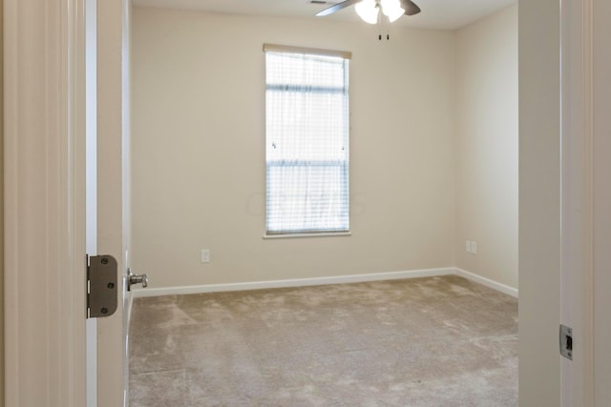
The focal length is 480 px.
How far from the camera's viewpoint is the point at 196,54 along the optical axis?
451 cm

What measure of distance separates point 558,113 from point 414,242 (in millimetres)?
3709

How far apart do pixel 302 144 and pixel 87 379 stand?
429 cm

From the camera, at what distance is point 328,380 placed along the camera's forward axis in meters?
2.66

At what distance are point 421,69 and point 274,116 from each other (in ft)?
5.68

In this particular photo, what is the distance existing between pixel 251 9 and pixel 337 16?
2.81 ft

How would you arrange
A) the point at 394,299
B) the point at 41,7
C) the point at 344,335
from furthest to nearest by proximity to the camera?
1. the point at 394,299
2. the point at 344,335
3. the point at 41,7

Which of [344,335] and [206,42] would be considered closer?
[344,335]

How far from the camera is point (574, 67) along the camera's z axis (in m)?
0.81

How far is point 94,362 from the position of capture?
69 centimetres

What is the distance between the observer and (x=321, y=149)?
489 centimetres

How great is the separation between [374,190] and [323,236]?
75cm

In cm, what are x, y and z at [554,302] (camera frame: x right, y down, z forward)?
(85, 34, 166)

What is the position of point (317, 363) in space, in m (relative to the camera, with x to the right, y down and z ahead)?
(0.07, 0.96, 2.90)

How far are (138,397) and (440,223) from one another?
3.81 m

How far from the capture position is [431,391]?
8.27 feet

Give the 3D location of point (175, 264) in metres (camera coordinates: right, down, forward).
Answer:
(-1.22, 0.57, 4.54)

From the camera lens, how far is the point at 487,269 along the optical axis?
4.82 metres

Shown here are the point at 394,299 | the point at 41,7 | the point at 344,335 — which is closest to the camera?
the point at 41,7

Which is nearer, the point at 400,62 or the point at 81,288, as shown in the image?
the point at 81,288

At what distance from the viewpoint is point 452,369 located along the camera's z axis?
2799 millimetres

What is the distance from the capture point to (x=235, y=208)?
15.4 feet

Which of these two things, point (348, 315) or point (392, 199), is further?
point (392, 199)
